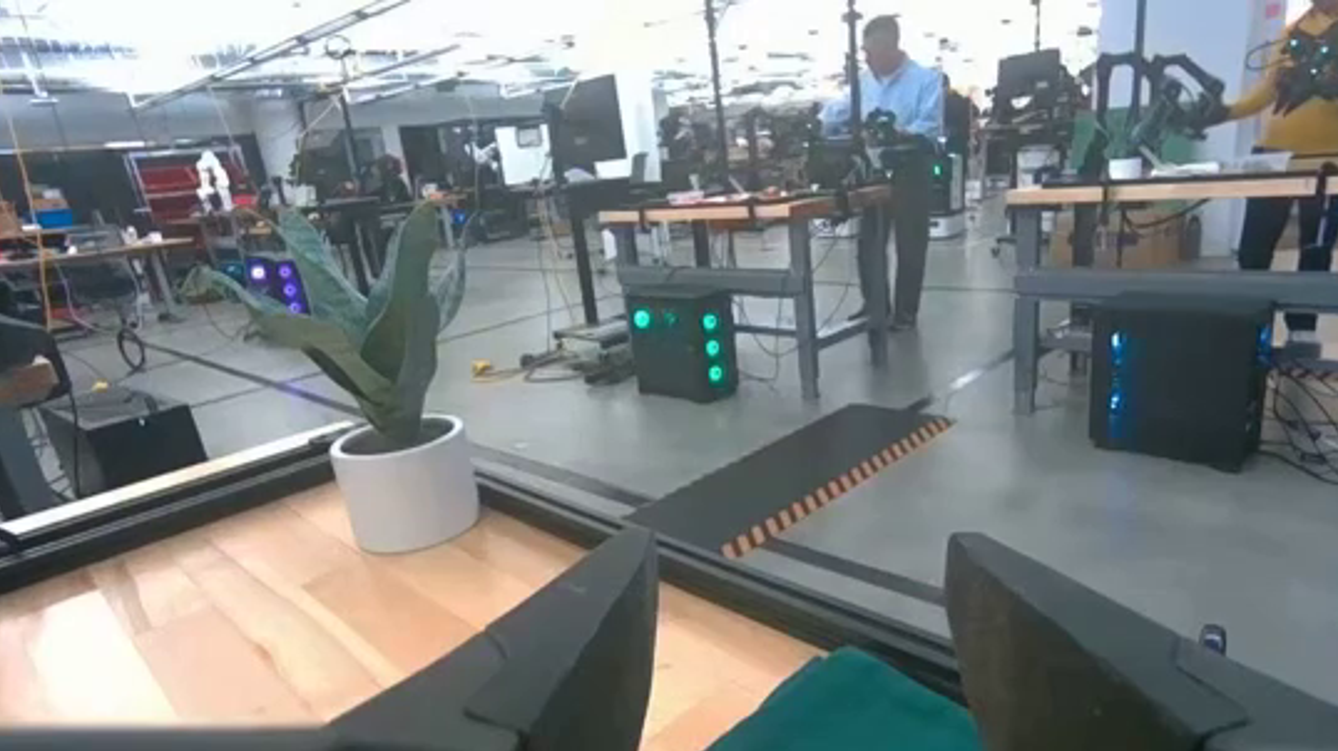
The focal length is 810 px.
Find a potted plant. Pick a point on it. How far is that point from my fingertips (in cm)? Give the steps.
Where the fingertips would meet: pixel (805, 581), depth ≈ 10.9 cm
Potted plant: pixel (366, 334), depth ≈ 53.1 cm
Forward = object depth - fingertip depth = 53.1 - 10.9 = 42.2 cm
Right of the fingertips ≈ -24.7 cm
Down from the fingertips ≈ -9.0 cm
Straight-line distance = sqrt(forward^2 + right^2 + down^2) = sqrt(42.2^2 + (-24.7)^2 + (-9.0)^2) = 49.7 cm
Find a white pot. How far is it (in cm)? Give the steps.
Pixel: (411, 493)
Edges: (345, 498), (474, 470)
Apparent size = sqrt((474 - 345)^2 + (498 - 470)^2) = 132 px
Actual size ≈ 9.0 cm
Distance from the camera = focal length * actual size / apparent size = 810 * 9.0 / 132 = 55.2 cm
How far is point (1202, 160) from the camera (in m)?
2.853
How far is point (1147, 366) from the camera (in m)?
2.664
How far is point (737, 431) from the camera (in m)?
3.447
